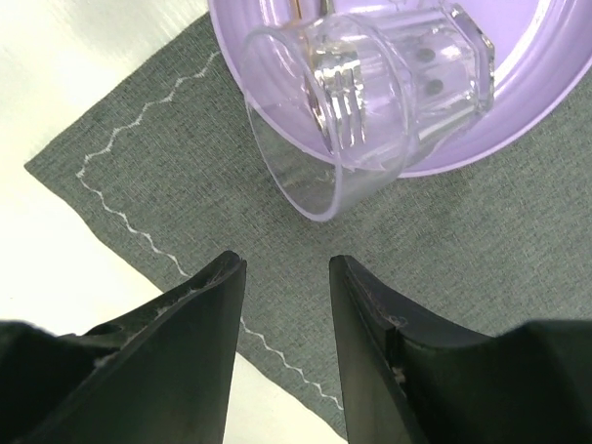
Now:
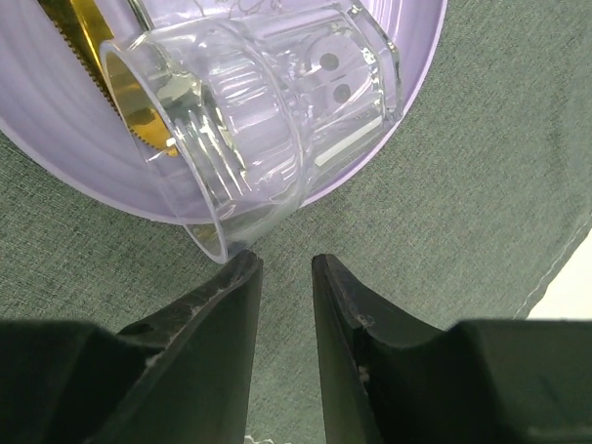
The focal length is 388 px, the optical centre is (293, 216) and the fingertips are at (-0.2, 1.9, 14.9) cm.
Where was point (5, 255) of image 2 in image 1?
[188, 151]
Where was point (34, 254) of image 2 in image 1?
[206, 157]
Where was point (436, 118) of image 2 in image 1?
[584, 127]
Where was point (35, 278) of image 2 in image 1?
[201, 176]
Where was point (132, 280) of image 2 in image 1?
[266, 202]
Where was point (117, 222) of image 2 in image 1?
[271, 149]
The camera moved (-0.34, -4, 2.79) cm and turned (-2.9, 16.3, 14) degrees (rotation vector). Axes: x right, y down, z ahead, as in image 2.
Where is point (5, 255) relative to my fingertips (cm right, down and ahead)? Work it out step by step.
In image 1: (188, 151)
Lens distortion: small
Without the rotation = (188, 151) rotated by (2.9, -16.3, -14) degrees = (37, 167)
Disparity in y = 167 - 255 = -88 px
Pixels from centre = 167 - 216 = -49 px
Depth = (focal length * move down - pixels from centre * move ahead) / disparity = (388 * (-4) - (-49) * 2.79) / (-88) = (-1552 - (-136.71)) / (-88) = -1415.29 / (-88) = 16.1 cm
Right of the camera: about -12.2 cm
Down from the camera: about 1.6 cm
From the fingertips = (right, down, depth) - fingertips = (-12.2, 1.6, 16.1) - (-0.2, 1.9, 14.9) = (-12.0, -0.3, 1.2) cm
If I closed now, would that point be between the fingertips? no
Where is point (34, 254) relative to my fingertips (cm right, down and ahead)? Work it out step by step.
In image 1: (206, 157)
Lens distortion: small
Without the rotation = (206, 157) rotated by (2.9, -16.3, -14) degrees = (62, 169)
Disparity in y = 169 - 254 = -85 px
Pixels from centre = 169 - 216 = -47 px
Depth = (focal length * move down - pixels from centre * move ahead) / disparity = (388 * (-4) - (-47) * 2.79) / (-85) = (-1552 - (-131.13)) / (-85) = -1420.87 / (-85) = 16.7 cm
Right of the camera: about -11.3 cm
Down from the camera: about 1.6 cm
From the fingertips = (right, down, depth) - fingertips = (-11.3, 1.6, 16.7) - (-0.2, 1.9, 14.9) = (-11.1, -0.3, 1.8) cm
If I closed now, would that point be between the fingertips? no
